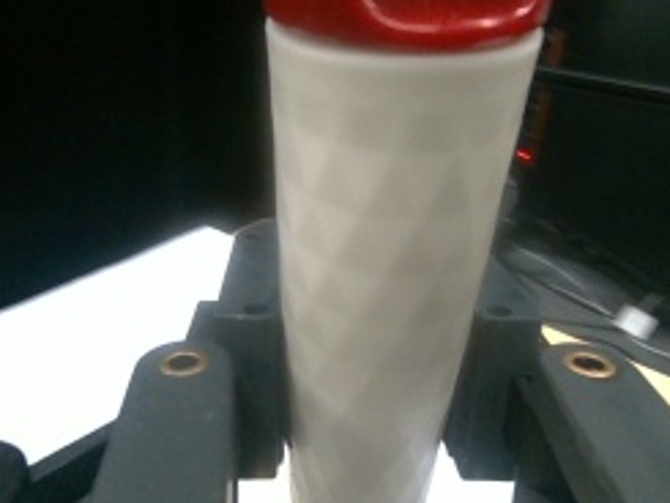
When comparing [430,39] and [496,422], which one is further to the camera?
[496,422]

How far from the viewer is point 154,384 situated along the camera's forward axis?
6.8cm

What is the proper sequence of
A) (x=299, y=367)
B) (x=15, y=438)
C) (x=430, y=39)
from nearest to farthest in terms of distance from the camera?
(x=430, y=39)
(x=299, y=367)
(x=15, y=438)

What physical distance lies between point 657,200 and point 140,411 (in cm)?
179.0

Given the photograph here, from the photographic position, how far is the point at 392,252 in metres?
0.061

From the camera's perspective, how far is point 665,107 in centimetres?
95.1

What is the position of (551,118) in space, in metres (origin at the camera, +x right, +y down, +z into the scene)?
(0.664, -0.410, 1.868)

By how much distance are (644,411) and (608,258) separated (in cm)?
190.1

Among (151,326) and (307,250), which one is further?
(151,326)

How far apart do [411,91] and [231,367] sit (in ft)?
0.130

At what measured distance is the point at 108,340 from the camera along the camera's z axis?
42.1cm

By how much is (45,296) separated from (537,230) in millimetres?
1796

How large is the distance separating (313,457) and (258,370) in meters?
0.015

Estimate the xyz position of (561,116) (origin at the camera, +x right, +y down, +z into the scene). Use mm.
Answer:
(685, -411, 1834)

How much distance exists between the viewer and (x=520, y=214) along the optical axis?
6.586 ft

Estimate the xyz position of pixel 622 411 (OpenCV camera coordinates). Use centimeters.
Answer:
(3.1, 1.7, 6.5)

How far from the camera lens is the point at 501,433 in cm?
8.3

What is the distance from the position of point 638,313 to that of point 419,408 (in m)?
1.746

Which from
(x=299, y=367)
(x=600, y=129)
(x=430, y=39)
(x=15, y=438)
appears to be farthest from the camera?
(x=600, y=129)

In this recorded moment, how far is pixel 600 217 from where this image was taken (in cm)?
179.6

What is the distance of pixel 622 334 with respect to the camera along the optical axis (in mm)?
1624

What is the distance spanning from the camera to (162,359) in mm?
72

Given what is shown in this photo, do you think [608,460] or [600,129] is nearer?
[608,460]
